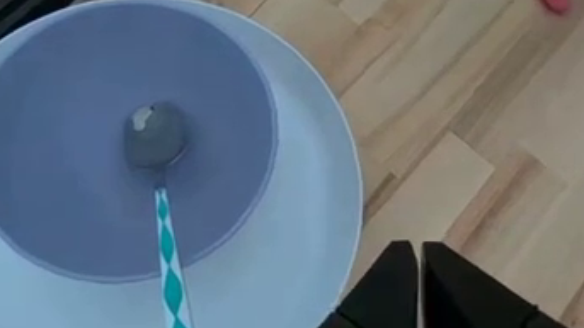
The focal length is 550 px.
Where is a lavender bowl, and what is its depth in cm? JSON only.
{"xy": [121, 53], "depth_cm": 30.8}
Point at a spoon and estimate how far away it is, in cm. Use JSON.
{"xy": [155, 136], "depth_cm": 32.4}
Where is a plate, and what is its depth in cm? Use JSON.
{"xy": [19, 325], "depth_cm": 30.5}
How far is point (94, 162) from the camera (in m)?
0.321
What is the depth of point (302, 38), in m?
0.387
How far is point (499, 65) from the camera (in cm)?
40.2
